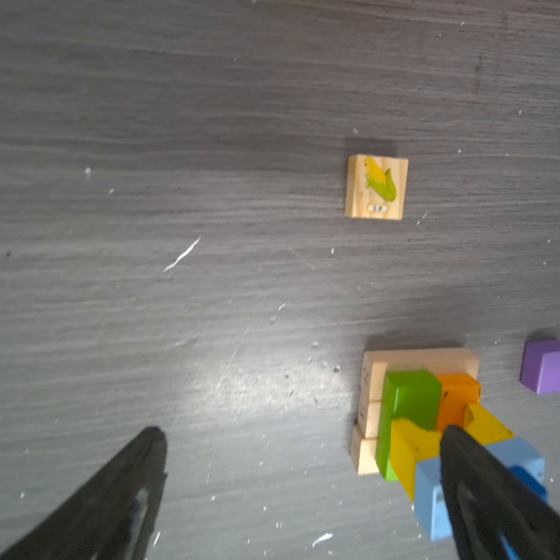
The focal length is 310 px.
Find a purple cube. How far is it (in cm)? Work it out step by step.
Pixel: (549, 365)
Opposite edges: (544, 394), (553, 338)
Size in the image = sqrt((553 - 544)^2 + (394 - 338)^2) = 57 px
Actual size: about 3.8 cm
Distance from the camera = focal length * actual size / size in the image = 310 * 3.8 / 57 = 20.7 cm
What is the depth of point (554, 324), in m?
0.229
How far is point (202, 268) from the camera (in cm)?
17.2
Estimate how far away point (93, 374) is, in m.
0.172
